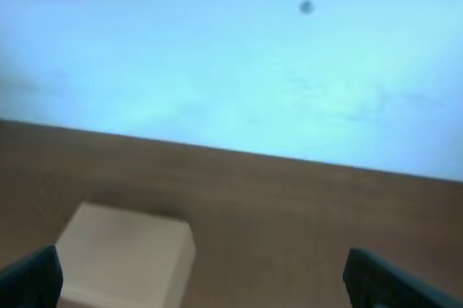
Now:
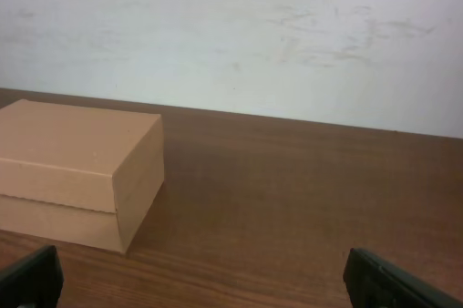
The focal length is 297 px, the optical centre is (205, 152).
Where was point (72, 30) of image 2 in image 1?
[104, 86]
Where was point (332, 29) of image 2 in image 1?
[342, 96]
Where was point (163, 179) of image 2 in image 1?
[195, 248]
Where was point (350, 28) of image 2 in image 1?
[360, 96]
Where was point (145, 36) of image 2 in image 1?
[169, 94]
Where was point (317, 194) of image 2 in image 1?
[313, 262]
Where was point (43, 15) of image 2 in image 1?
[77, 74]
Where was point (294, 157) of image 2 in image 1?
[301, 215]
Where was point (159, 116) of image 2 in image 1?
[186, 222]
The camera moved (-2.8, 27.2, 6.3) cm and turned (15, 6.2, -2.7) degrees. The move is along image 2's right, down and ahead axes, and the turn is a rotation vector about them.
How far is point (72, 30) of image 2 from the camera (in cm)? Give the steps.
Same point in image 1: (104, 86)
Lens distortion: small
Corrected for the turn = (104, 86) rotated by (-15, -6.2, 2.7) degrees = (71, 158)
Parallax in y = 158 - 30 = 128 px
Pixels from centre = 158 - 152 = 6 px
Depth = (focal length * move down - pixels from centre * move ahead) / parallax = (297 * 27.2 - 6 * 6.3) / 128 = (8078.4 - 37.8) / 128 = 8040.6 / 128 = 62.8 cm
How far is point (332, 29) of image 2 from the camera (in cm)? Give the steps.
Same point in image 1: (342, 96)
Lens distortion: small
Corrected for the turn = (342, 96) rotated by (-15, -6.2, 2.7) degrees = (304, 181)
Parallax in y = 181 - 29 = 152 px
Pixels from centre = 181 - 152 = 29 px
Depth = (focal length * move down - pixels from centre * move ahead) / parallax = (297 * 27.2 - 29 * 6.3) / 152 = (8078.4 - 182.7) / 152 = 7895.7 / 152 = 51.9 cm
